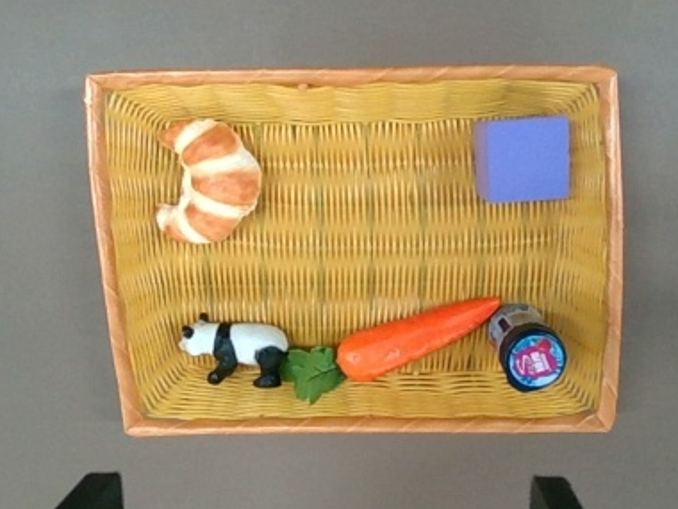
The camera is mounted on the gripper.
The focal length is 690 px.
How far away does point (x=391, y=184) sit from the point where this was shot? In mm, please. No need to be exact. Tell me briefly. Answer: 576 millimeters or so.
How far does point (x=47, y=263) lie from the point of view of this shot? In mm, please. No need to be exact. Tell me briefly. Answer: Close to 607 millimeters.
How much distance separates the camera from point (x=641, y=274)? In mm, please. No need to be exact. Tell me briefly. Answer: It's 583 millimeters away.
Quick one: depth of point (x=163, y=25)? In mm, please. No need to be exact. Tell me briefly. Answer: Looks like 569 millimeters.
